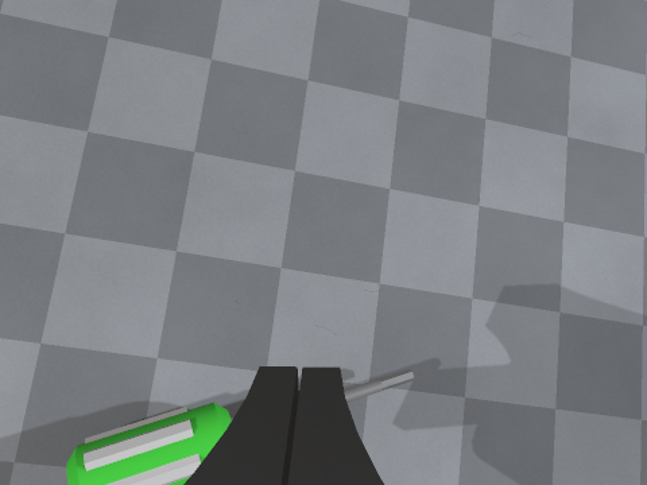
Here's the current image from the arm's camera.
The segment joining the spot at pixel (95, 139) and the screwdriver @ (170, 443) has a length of 3.6 inches.
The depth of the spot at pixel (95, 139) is 7.6 inches.
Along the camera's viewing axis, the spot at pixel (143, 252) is 7.5 inches out.
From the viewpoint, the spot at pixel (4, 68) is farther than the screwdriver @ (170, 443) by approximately 1.1 inches.
